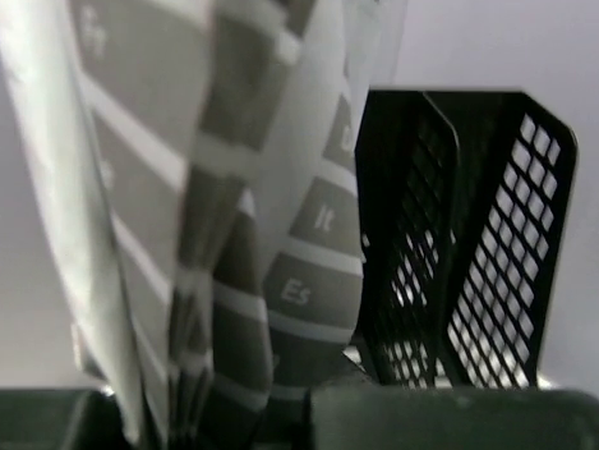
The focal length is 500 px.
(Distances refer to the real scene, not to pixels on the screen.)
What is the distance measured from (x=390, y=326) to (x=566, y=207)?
0.190m

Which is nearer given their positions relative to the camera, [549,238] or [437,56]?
[549,238]

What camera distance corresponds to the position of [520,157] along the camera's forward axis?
0.389m

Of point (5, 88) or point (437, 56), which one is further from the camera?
point (437, 56)

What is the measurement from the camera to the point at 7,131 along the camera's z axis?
1.053 ft

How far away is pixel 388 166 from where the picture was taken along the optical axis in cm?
41.0

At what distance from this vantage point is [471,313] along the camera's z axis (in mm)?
467

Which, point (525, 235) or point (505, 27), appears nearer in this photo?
point (525, 235)

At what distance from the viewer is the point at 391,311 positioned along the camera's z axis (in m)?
0.455

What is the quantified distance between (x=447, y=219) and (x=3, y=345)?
35.2 centimetres

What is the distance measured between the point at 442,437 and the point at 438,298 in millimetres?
331

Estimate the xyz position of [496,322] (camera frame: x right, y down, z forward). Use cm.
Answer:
(16.8, 8.4, 42.7)

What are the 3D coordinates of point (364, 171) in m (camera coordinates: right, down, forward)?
(0.053, -0.043, 0.414)

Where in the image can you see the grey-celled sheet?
[300,248]

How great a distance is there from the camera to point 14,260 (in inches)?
14.29

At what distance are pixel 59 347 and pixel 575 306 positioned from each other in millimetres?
490

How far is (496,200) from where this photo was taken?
0.422 meters

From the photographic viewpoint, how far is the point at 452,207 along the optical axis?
32.8 centimetres
